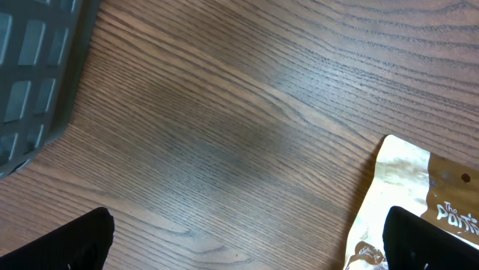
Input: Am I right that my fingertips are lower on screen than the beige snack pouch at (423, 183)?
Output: Yes.
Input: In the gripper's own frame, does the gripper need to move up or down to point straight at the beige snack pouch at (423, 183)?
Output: Shift down.
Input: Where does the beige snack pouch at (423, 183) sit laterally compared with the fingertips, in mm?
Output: Something like 169 millimeters to the right.
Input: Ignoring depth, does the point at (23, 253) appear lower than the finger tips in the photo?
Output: Yes.
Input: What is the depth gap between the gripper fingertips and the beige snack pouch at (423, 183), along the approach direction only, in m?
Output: 0.110 meters in the pointing direction.
